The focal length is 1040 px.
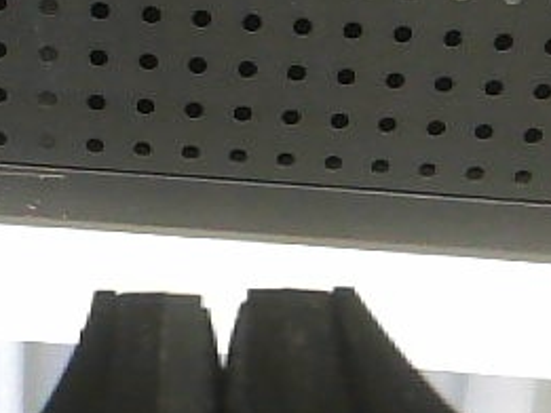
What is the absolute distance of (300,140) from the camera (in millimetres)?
345

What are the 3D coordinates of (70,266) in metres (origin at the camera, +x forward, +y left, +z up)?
(0.353, 0.069, -0.020)

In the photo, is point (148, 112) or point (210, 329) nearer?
point (210, 329)

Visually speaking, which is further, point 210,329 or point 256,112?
point 256,112

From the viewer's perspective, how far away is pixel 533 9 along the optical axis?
322 mm

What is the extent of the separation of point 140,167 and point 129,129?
0.01m

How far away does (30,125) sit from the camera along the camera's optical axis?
0.34 metres

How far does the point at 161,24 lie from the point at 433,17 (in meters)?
0.09

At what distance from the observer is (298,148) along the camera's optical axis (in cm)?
34.6

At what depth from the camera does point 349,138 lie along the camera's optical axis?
0.34m

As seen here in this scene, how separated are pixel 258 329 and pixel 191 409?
0.046ft

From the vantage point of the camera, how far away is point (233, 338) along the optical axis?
0.10 metres

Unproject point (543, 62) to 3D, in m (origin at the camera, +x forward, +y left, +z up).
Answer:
(0.332, -0.084, 0.046)

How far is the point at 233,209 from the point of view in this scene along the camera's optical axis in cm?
35.7

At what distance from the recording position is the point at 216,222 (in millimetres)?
360

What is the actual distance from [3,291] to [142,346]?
25.7 cm

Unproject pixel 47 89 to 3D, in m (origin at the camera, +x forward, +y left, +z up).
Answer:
(0.331, 0.073, 0.037)

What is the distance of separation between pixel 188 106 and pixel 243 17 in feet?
0.12

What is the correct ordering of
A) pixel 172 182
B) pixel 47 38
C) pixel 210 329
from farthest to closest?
pixel 172 182 > pixel 47 38 > pixel 210 329

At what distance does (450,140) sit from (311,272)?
6.5 cm

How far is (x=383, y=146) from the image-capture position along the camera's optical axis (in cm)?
34.7

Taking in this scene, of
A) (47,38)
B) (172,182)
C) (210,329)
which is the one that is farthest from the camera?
(172,182)
